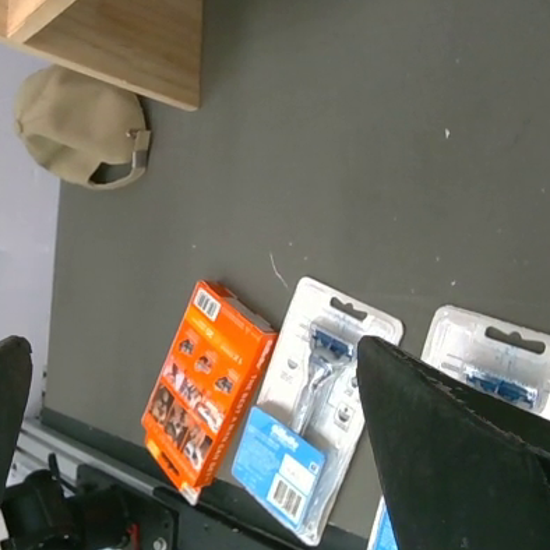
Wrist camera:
To be level with the orange pack @ [221, 351], the gripper must still advance 18.8 cm.
The lateral move that lines the hand up with the orange pack @ [221, 351] is 1.8 cm right.
